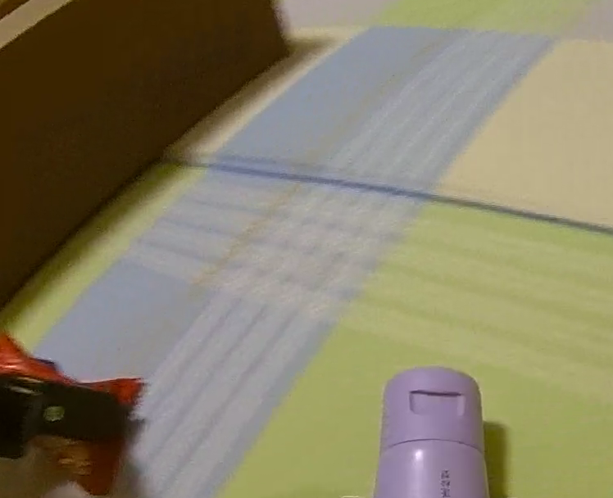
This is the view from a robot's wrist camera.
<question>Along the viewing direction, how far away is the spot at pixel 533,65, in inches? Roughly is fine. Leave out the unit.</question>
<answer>13</answer>
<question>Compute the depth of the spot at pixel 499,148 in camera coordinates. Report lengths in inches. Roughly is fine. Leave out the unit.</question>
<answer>11</answer>
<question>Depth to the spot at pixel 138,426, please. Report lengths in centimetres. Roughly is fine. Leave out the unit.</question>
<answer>23</answer>
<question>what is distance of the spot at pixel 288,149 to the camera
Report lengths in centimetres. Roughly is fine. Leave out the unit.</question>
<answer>34</answer>
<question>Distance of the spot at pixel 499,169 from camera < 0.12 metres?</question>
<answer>No</answer>
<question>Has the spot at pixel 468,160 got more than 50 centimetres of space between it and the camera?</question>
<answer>No</answer>
